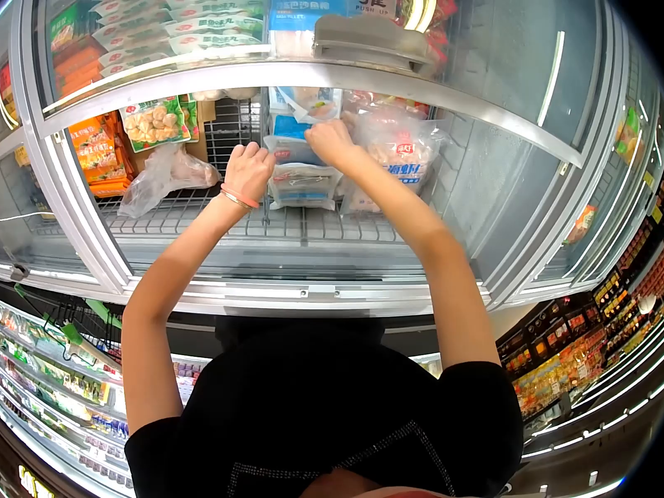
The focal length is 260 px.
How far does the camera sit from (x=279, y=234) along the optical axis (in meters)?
0.59

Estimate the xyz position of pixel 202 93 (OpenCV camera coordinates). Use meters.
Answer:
(-0.283, -0.356, 0.445)

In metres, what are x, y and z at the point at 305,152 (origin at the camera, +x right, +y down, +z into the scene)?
(-0.053, -0.201, 0.505)

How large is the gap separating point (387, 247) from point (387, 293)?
22.6cm

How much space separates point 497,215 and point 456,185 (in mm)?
139

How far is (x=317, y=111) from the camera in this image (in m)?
0.46

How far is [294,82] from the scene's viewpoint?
16.9 centimetres

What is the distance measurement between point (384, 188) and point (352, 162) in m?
0.07

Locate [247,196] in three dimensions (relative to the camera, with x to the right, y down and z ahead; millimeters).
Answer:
(-125, -78, 360)

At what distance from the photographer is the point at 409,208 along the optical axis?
0.33 m

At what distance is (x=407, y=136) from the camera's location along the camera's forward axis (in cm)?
48.2

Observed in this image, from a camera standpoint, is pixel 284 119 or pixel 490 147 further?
pixel 284 119

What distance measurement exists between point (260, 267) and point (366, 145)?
350mm

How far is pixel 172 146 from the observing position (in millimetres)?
521

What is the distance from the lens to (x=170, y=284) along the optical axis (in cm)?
26.3

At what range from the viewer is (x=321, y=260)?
58.8 centimetres

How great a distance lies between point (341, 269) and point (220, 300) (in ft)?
1.03

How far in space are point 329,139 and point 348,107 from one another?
178mm

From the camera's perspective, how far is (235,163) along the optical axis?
354 millimetres
